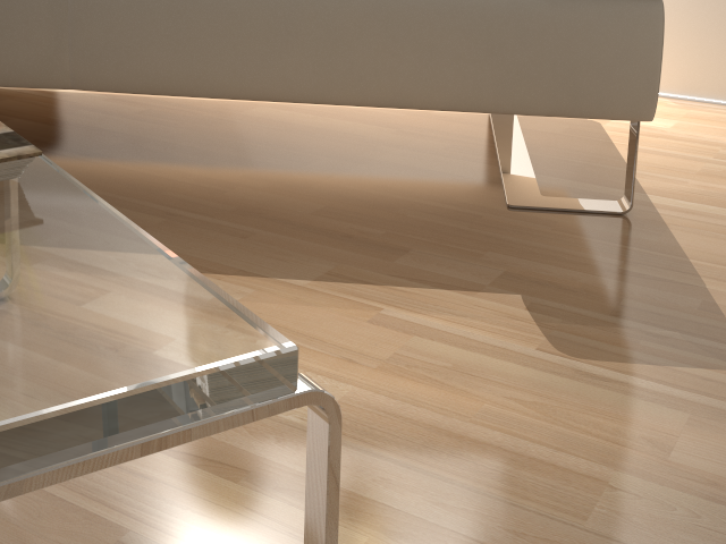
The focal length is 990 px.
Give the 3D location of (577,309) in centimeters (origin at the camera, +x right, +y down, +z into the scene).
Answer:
(27, 5, 129)

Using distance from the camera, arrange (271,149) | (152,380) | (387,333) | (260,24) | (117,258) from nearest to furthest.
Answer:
(152,380)
(117,258)
(387,333)
(260,24)
(271,149)

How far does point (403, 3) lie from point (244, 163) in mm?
550

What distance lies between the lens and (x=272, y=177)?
1.77 meters

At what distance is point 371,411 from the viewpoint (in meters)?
1.04

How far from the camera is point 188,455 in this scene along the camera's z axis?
96cm

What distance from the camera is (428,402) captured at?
1.06 metres

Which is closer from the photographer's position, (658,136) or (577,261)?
(577,261)

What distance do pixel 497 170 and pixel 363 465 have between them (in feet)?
3.29

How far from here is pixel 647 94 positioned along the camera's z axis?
56.3 inches

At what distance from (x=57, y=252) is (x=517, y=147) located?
4.60ft

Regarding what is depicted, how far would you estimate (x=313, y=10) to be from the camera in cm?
142

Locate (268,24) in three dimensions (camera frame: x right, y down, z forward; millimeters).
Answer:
(-140, -360, 1430)

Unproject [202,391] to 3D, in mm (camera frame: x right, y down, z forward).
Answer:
(-88, 64, 573)

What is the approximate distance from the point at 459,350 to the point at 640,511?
0.31m

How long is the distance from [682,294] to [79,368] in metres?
0.97

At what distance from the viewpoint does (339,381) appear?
1097 millimetres

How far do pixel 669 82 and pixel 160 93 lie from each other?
5.04 ft

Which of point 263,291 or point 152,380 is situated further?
point 263,291

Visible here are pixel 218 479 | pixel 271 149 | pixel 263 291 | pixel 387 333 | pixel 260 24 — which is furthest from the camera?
pixel 271 149

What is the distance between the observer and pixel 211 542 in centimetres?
85

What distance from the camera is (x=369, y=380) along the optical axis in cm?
110

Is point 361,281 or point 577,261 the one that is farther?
point 577,261
